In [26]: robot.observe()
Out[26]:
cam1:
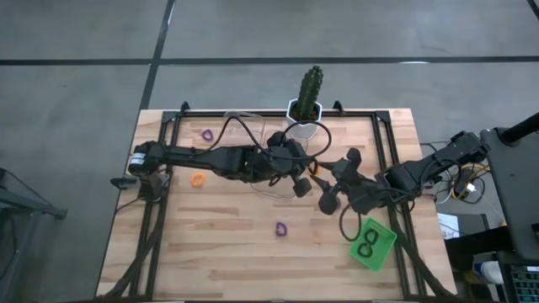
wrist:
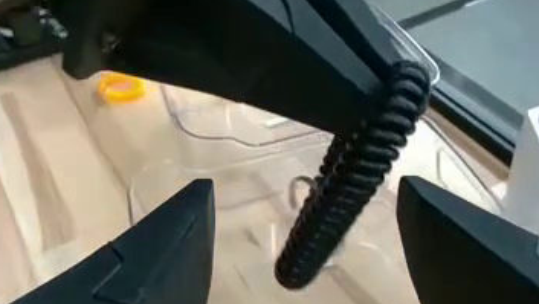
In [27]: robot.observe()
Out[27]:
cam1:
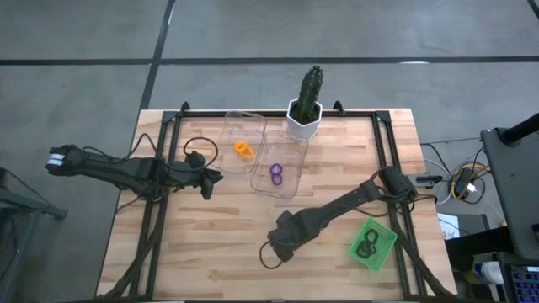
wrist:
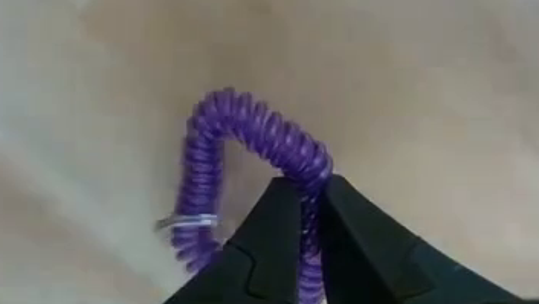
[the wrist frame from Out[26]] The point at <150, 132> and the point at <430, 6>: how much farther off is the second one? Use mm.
About 1887 millimetres.
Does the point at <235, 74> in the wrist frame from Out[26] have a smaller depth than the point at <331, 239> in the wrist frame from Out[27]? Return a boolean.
False
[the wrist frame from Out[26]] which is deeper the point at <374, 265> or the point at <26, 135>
The point at <26, 135>.
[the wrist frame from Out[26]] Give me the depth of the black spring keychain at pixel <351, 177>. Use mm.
About 106 millimetres.
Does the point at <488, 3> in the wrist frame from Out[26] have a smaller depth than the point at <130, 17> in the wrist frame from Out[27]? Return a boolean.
False
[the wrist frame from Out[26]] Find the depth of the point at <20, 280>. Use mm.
About 421 millimetres.
